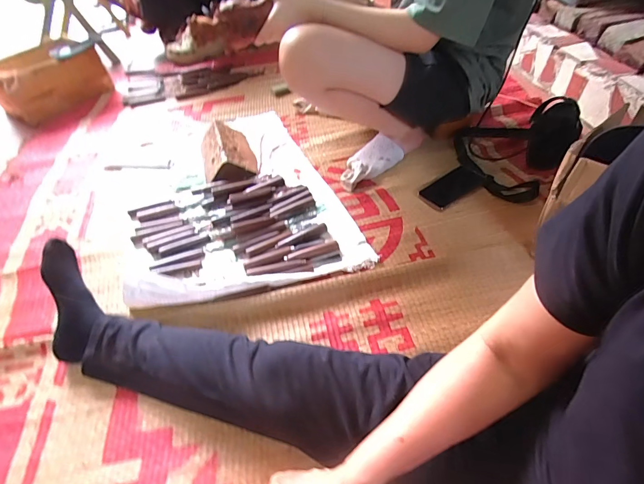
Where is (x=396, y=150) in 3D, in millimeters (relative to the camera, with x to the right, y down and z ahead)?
(188, -230, 902)

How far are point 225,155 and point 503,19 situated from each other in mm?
653

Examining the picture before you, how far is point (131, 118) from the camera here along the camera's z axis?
3.587 feet

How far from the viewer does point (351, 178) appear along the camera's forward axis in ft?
2.80

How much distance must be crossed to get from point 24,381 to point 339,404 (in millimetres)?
528

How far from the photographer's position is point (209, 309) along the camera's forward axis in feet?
2.08

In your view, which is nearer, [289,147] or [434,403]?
[434,403]

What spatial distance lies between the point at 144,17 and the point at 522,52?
4.265ft

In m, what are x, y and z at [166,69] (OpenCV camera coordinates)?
(-0.562, -0.623, 1.292)

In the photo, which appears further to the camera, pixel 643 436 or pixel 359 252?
pixel 359 252

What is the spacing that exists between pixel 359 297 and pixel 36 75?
1119 millimetres

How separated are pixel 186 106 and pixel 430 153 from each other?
0.77 m

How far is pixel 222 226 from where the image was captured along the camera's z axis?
0.79 meters

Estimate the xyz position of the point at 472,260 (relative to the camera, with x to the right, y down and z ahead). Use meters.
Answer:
(0.294, 0.037, 0.695)

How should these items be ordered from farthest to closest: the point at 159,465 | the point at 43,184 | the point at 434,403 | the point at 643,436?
1. the point at 43,184
2. the point at 159,465
3. the point at 434,403
4. the point at 643,436

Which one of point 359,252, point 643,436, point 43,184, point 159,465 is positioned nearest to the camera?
point 643,436

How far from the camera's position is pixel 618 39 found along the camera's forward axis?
938mm

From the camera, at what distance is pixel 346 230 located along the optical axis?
771 mm

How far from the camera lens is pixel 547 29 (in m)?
1.07

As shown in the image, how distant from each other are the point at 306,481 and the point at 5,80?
1292mm

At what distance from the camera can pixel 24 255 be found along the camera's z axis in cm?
76.4

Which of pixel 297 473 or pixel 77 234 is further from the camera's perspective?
pixel 77 234

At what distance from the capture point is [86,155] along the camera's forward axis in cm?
100.2
